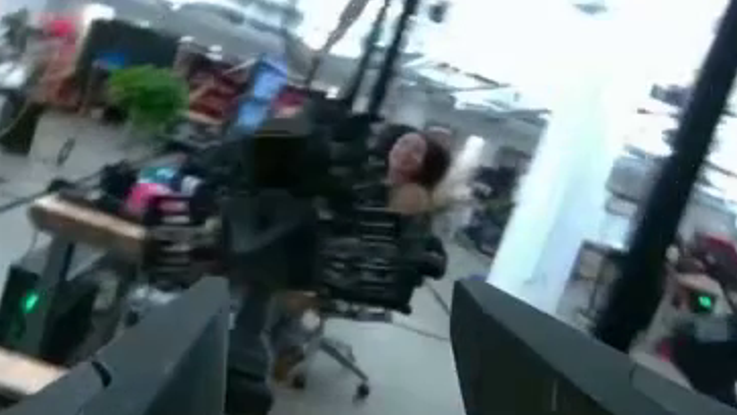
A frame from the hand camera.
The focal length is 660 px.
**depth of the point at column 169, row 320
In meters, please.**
That's 0.083 m.

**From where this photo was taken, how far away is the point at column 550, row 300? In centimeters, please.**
Somewhere near 526.4 cm.

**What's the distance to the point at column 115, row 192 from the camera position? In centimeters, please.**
Its depth is about 196.2 cm.

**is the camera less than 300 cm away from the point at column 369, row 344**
Nope

